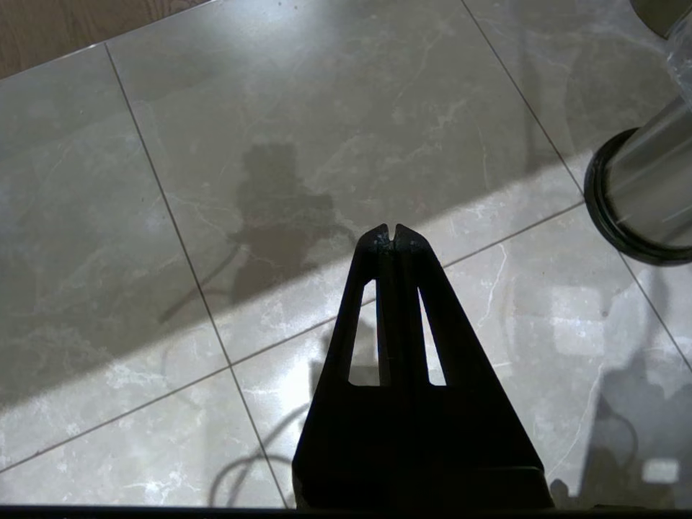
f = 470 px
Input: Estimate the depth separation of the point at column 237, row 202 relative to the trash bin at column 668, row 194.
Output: 13.7 centimeters.
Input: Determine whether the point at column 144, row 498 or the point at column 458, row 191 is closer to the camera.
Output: The point at column 144, row 498.
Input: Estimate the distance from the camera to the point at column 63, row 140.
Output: 78.4 centimeters.
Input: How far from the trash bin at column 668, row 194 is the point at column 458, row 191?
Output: 28.6 centimeters.
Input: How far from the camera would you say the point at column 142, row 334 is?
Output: 69.6 centimeters.
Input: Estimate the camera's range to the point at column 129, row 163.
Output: 77.2 centimeters.
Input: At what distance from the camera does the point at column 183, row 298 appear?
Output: 71.0 centimeters.
